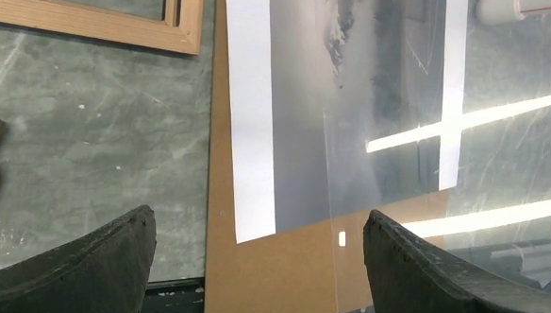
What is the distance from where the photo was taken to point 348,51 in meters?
0.361

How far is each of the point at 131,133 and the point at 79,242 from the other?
17.4 cm

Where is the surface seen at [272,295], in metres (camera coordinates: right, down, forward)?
(-0.003, 0.119, 0.345)

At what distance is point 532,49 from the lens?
556mm

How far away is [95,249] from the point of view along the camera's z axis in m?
0.099

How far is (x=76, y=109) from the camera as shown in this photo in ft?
0.815

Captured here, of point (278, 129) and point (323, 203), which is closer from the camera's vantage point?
point (278, 129)

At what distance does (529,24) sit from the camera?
544mm

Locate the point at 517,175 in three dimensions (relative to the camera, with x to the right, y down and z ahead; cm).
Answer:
(34.8, 2.7, 58.0)

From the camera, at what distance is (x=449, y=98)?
45.3 cm

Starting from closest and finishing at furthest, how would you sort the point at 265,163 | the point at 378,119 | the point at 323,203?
1. the point at 265,163
2. the point at 323,203
3. the point at 378,119

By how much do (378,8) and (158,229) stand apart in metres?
0.272

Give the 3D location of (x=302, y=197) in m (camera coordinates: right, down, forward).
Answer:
(0.023, 0.035, 0.351)

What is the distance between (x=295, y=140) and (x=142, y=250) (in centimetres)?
22.0

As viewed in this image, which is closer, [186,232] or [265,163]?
[186,232]

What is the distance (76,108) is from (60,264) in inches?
7.22

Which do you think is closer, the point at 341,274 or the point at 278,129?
the point at 278,129

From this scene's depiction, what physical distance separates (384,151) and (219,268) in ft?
0.651

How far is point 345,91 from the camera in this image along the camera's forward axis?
365 millimetres

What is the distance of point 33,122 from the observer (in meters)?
0.236

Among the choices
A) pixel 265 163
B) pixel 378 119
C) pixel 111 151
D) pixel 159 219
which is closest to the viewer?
pixel 111 151

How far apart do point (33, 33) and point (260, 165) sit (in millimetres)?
174

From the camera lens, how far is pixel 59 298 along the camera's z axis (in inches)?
3.23
